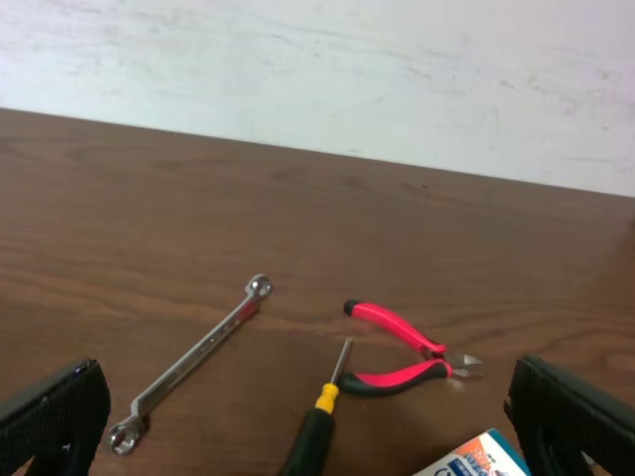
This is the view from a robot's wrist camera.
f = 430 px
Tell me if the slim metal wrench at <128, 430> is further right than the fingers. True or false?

false

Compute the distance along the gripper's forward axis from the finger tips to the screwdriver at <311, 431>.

4.0 inches

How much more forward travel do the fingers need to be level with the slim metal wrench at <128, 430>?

3.9 inches

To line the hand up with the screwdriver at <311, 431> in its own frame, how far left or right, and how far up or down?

0.2 inches to the right, 5.1 inches down

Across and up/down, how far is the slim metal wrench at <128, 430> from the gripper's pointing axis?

3.8 inches to the left, 4.9 inches down

